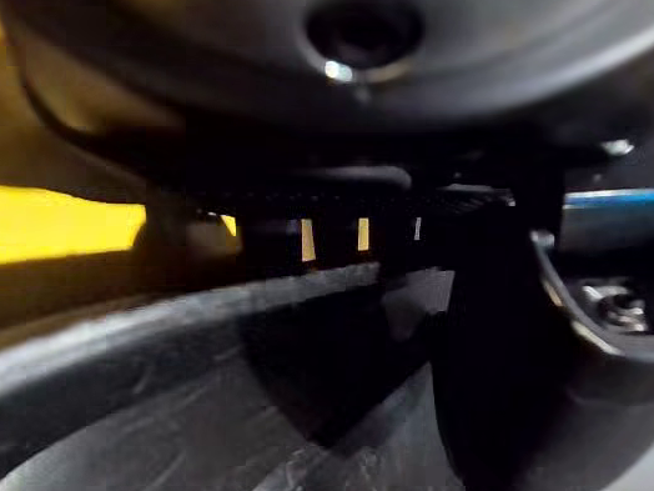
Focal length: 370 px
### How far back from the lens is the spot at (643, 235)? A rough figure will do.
It's about 0.05 m away.

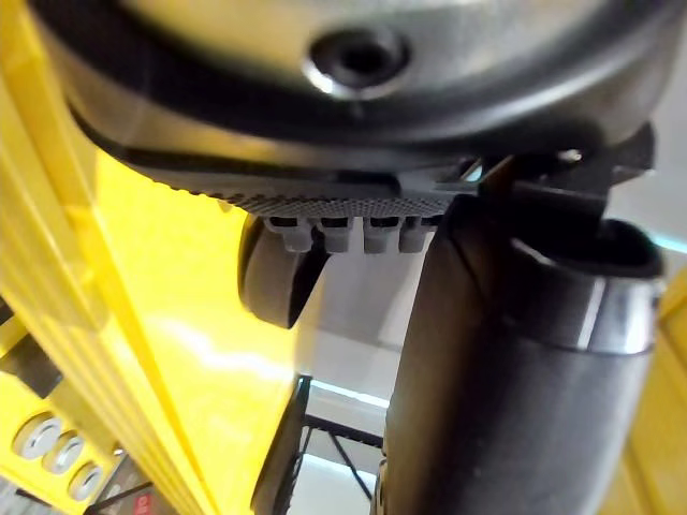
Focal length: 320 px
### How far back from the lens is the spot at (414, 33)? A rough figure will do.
It's about 0.04 m away.

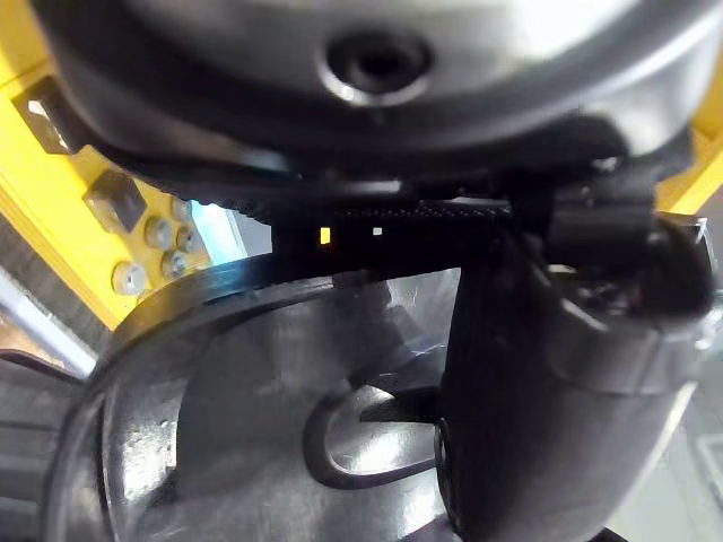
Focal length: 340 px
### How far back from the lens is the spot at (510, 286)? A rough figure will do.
It's about 0.06 m away.

